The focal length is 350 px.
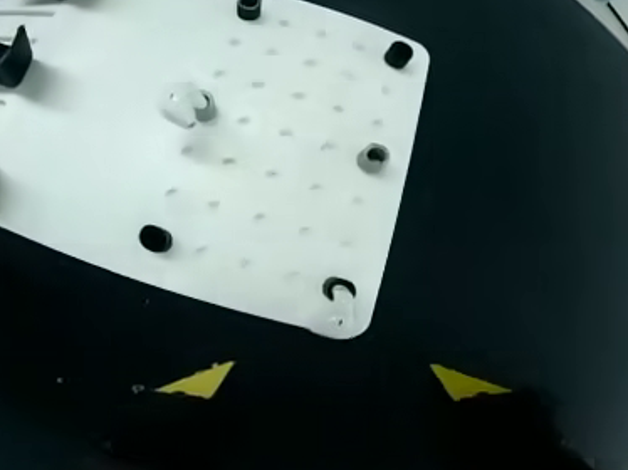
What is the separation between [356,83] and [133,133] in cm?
10.9

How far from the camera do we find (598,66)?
21.7cm

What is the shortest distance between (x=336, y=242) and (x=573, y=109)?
21.3cm

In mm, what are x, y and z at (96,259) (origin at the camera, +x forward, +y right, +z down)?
(138, -98, 11)

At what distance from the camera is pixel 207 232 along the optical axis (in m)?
0.15

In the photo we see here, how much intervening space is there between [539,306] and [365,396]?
0.12m

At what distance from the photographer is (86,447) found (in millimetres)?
135

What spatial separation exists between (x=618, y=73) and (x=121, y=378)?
463mm

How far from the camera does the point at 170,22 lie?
0.484ft

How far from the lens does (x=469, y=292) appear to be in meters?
0.17

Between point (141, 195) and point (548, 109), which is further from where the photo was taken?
point (548, 109)

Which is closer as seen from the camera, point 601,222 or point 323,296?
point 323,296

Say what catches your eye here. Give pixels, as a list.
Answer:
- black stands (4, 57)

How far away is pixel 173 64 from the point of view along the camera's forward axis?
14.7 cm

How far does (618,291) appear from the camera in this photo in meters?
0.20

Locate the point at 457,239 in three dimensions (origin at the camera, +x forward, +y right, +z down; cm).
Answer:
(17.4, 7.5, 0.2)

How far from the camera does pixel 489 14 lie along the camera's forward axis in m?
0.19
